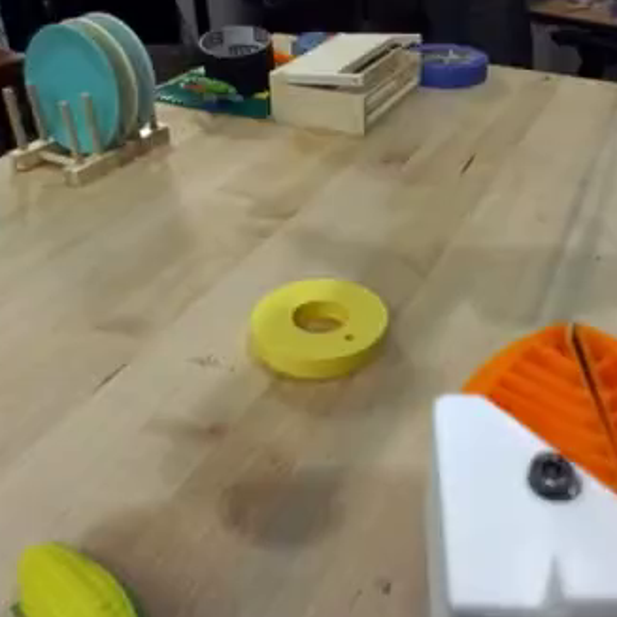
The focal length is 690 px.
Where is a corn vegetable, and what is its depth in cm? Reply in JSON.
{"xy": [80, 597], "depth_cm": 27.2}
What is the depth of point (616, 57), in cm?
197.4
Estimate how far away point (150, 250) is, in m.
0.545
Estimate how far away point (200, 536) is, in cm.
33.3
